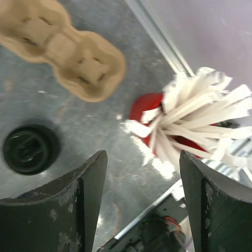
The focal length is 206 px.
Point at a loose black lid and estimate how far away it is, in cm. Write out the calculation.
Location: (30, 148)
Edge pixels: (31, 124), (31, 175)
Span in pixels = 175 - 124 = 51 px
Physical span ≈ 8.7 cm
Depth = focal length × physical span / span in pixels = 206 × 8.7 / 51 = 35.1 cm
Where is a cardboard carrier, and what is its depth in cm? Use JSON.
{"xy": [57, 48], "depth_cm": 32.4}
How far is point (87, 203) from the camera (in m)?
0.101
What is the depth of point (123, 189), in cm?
44.0
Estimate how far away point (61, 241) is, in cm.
6.9
